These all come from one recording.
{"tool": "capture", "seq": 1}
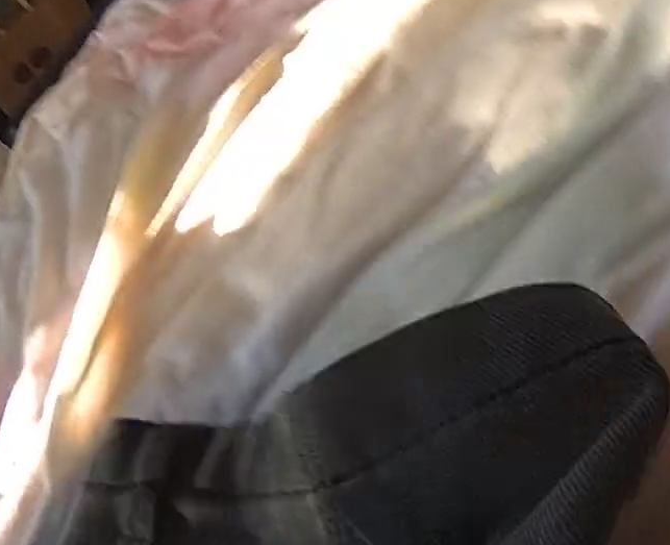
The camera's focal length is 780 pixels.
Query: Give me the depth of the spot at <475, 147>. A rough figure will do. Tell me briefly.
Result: I'd say 286 mm.
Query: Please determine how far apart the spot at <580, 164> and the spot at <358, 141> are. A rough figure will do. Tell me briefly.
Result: Best guess: 127 mm.
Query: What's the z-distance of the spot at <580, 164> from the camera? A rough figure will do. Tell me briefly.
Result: 239 mm.
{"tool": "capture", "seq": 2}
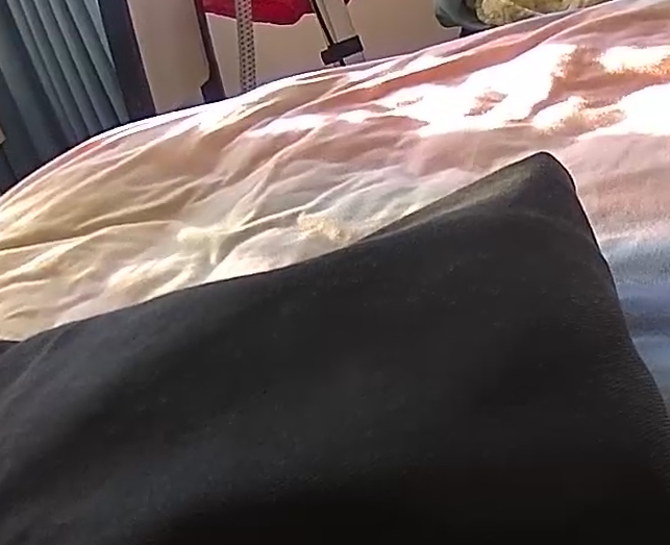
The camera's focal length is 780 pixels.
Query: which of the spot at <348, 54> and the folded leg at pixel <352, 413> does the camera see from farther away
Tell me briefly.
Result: The spot at <348, 54>.
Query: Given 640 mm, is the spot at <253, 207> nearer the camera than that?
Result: yes
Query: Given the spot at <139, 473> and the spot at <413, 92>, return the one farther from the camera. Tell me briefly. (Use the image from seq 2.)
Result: My answer is the spot at <413, 92>.
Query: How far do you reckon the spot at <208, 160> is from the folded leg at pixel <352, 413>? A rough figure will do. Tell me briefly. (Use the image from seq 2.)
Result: Approximately 426 mm.
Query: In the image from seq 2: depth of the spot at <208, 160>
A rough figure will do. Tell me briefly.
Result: Roughly 591 mm from the viewpoint.
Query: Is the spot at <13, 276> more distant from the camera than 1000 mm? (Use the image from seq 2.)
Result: no
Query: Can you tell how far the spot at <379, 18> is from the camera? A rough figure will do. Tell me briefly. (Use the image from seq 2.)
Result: About 1746 mm from the camera.
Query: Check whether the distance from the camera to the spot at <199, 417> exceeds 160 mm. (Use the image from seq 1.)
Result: yes
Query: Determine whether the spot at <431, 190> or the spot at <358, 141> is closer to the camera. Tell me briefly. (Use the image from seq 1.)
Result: Looks like the spot at <431, 190>.
